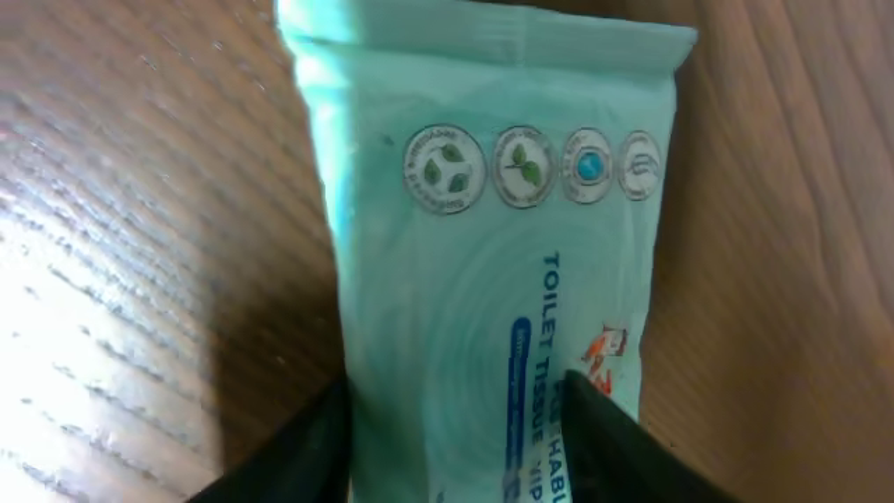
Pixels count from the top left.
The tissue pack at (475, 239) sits 4 cm from the gripper's fingertips.
